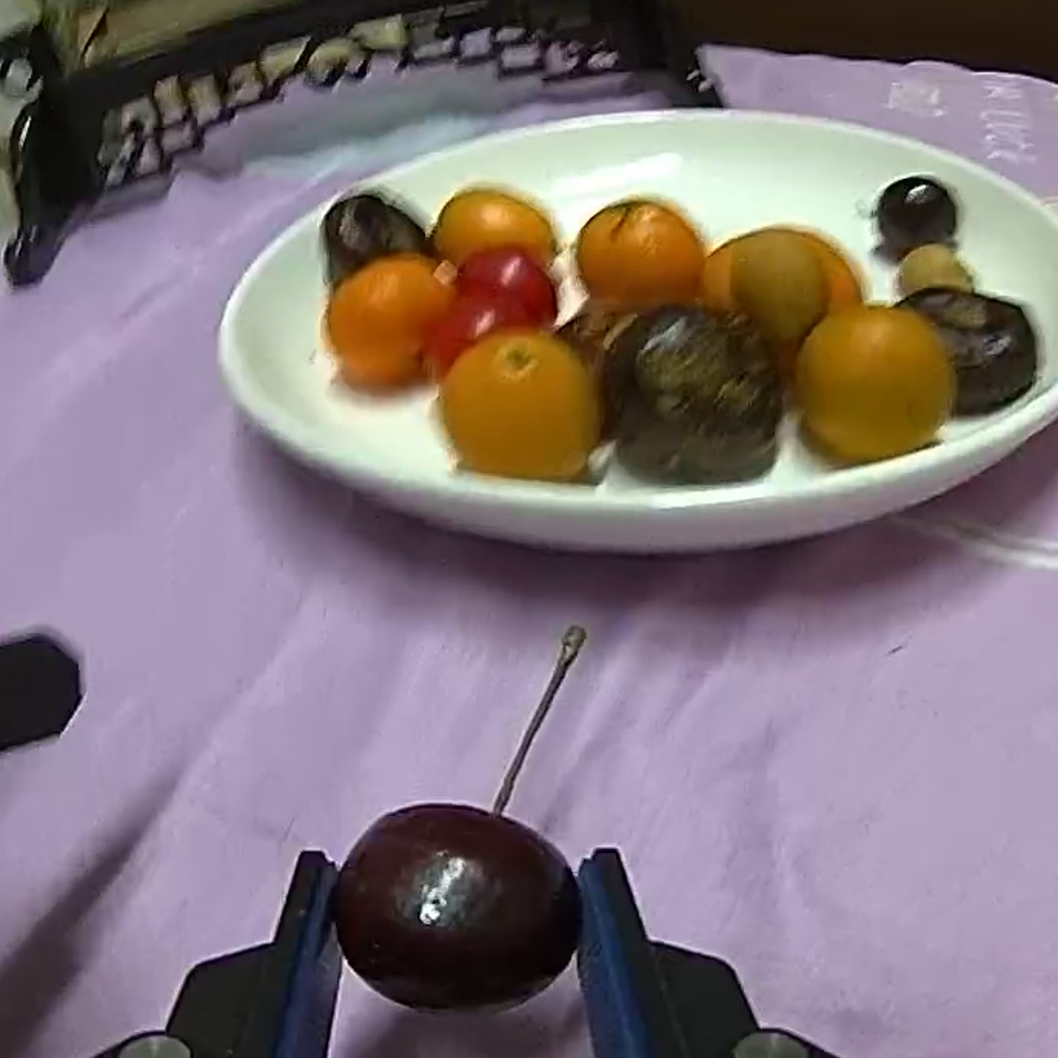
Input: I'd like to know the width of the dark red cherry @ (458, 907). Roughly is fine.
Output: From the image, the width of the dark red cherry @ (458, 907) is estimated at 3 cm.
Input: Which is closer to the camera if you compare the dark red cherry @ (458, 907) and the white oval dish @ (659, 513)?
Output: Weighing the dark red cherry @ (458, 907) against the white oval dish @ (659, 513) for camera distance, the nearer is the dark red cherry.
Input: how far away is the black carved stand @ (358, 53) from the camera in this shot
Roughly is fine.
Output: Measured from the camera, the black carved stand @ (358, 53) is 45 cm away.
